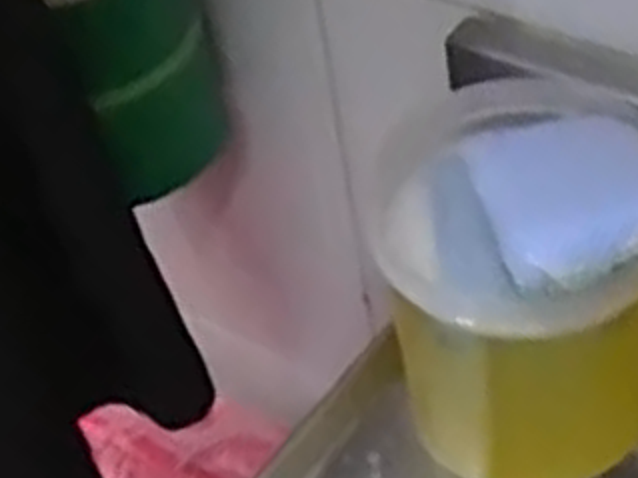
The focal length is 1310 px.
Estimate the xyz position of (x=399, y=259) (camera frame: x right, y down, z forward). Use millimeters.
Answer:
(36, 9, 593)

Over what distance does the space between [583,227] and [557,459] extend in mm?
156

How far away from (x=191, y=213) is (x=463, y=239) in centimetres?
44.5

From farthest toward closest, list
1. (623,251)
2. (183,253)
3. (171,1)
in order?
(183,253)
(171,1)
(623,251)

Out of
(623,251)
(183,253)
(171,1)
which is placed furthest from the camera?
(183,253)

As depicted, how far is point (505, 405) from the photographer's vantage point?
0.62 m

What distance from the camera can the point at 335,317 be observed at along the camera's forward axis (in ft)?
3.49

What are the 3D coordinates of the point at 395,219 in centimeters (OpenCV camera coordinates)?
(3.5, -0.9, 60.1)

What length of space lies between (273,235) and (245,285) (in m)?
0.05

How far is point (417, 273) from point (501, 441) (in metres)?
0.10

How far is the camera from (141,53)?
75.1 cm

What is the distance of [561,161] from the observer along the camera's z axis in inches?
22.38

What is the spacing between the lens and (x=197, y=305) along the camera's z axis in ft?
3.42

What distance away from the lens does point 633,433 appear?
64.0 cm

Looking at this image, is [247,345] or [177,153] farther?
[247,345]

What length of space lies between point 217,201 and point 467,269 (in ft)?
1.48

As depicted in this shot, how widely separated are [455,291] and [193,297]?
19.50 inches

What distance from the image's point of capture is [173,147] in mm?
796

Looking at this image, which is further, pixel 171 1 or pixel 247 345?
pixel 247 345

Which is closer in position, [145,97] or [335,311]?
[145,97]

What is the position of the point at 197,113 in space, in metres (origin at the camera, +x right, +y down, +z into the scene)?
(-0.073, -0.076, 0.800)

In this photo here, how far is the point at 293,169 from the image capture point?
1.00m

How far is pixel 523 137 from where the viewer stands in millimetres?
598
